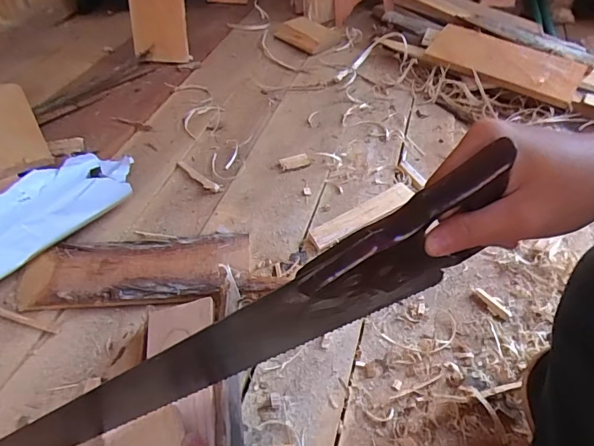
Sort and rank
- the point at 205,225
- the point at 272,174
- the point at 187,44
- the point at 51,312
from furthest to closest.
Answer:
the point at 187,44
the point at 272,174
the point at 205,225
the point at 51,312

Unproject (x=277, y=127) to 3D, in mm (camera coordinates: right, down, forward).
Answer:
(-30, -151, 672)

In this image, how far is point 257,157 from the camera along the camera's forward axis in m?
0.621

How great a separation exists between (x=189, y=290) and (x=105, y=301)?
87mm

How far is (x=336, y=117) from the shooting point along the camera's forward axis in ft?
2.250

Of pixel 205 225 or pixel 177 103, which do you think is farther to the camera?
pixel 177 103

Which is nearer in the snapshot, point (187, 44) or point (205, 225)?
point (205, 225)

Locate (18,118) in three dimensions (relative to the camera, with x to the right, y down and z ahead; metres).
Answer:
(-0.403, -0.151, 0.613)

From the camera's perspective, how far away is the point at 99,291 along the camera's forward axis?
44.1cm

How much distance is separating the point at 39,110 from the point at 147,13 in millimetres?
284

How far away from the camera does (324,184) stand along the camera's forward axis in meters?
0.584

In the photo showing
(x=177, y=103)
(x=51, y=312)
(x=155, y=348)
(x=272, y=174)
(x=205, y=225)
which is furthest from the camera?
(x=177, y=103)

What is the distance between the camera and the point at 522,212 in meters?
0.229

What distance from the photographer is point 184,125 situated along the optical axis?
2.150ft

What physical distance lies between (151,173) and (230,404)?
1.226 feet

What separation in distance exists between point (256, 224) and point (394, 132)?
277 mm

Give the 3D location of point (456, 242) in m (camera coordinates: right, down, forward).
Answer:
(0.092, 0.011, 0.245)

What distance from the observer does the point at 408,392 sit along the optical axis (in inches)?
15.61

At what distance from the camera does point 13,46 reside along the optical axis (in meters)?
0.844

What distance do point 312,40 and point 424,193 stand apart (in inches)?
27.36

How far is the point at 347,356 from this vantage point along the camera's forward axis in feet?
1.378

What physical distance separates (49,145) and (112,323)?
1.016ft

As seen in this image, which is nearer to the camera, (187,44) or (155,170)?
(155,170)
